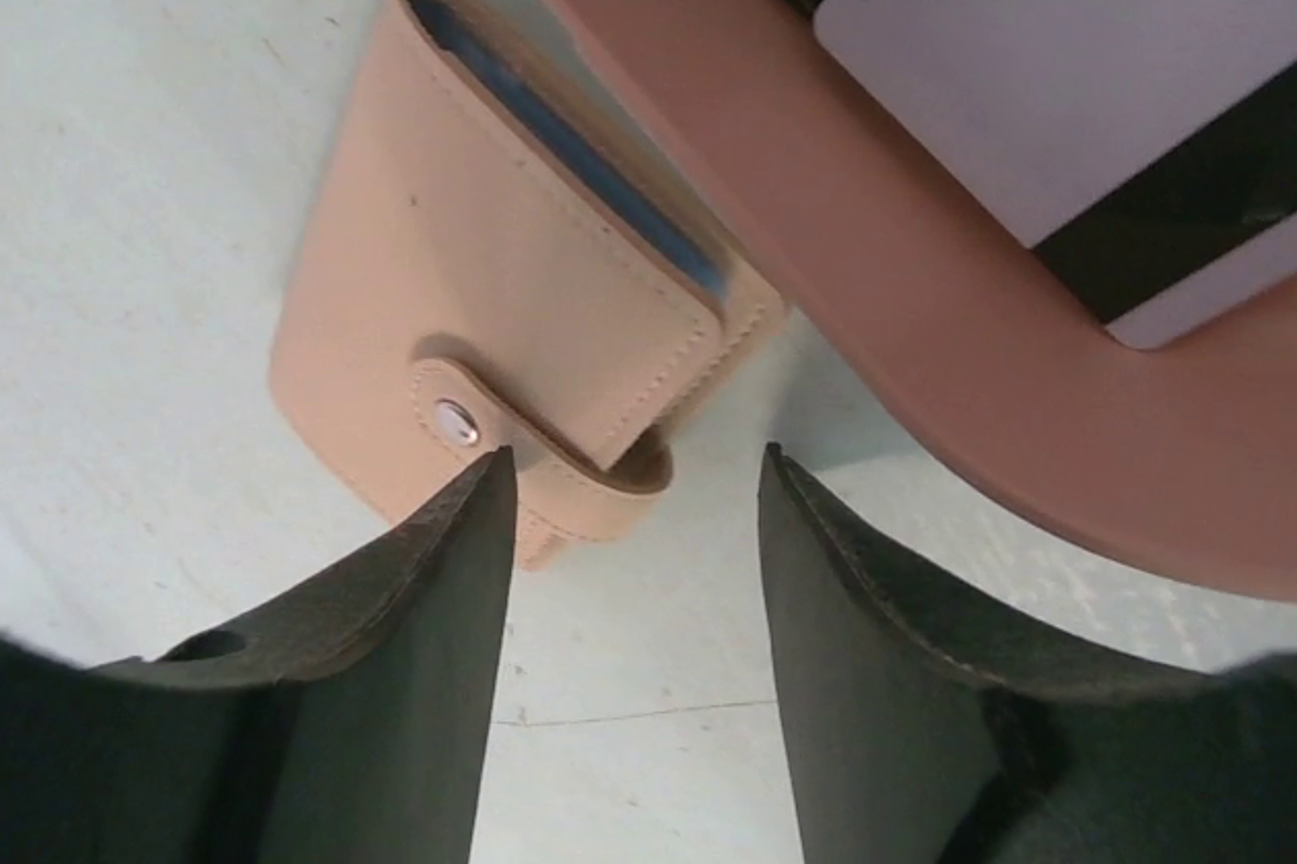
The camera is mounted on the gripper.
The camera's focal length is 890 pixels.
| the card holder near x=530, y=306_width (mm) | 79 |
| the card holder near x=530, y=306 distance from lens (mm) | 139 |
